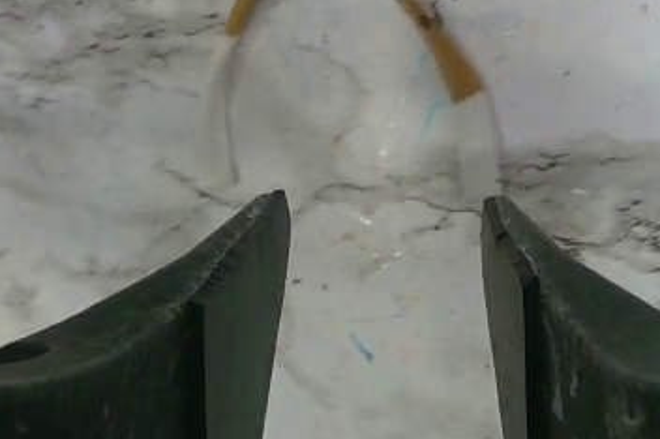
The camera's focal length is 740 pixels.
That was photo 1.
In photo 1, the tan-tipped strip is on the right.
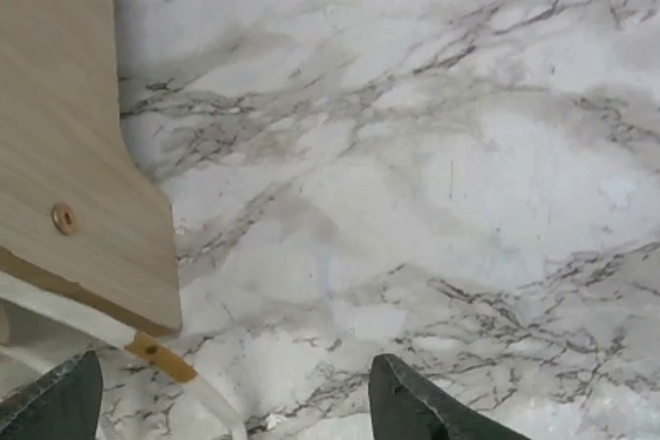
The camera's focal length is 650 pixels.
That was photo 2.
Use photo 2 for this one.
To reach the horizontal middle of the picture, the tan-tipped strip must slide right.
